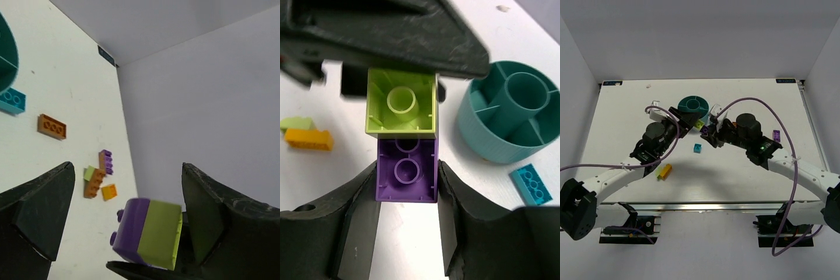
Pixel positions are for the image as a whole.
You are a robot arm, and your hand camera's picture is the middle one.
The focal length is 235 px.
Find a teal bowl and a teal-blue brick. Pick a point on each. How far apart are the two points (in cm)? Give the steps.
Teal bowl: pixel (491, 143), depth ≈ 32.8 cm
Teal-blue brick: pixel (533, 185), depth ≈ 37.3 cm
Difference in the image plane ≈ 10.7 cm
Depth difference = 37.3 - 32.8 = 4.5 cm
Straight-line distance = √(difference in the image plane² + depth difference²) = √(10.7² + 4.5²) = 11.6 cm
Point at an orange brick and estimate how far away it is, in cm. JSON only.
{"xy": [308, 140], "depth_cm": 34.6}
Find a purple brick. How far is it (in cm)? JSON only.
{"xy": [406, 170], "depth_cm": 12.6}
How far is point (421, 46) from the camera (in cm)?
9.0
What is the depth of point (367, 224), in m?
0.104
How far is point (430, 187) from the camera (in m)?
0.122
